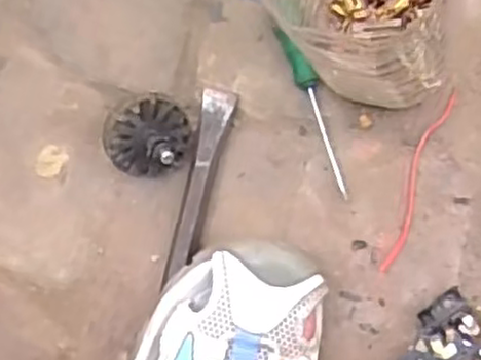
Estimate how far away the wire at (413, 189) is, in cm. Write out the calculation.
Endpoints: (449, 98), (387, 269)
True span: about 12.2 cm
Span in pixels = sqrt((449 - 387)^2 + (269 - 98)^2) = 182 px
Focal length: about 760 px
Distance from the camera = focal length * true span / span in pixels = 760 * 12.2 / 182 = 50.9 cm
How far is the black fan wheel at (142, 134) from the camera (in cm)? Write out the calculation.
Endpoints: (102, 135), (192, 135)
True span: about 5.9 cm
Span in pixels = 192 - 102 = 90 px
Distance from the camera = focal length * true span / span in pixels = 760 * 5.9 / 90 = 49.8 cm
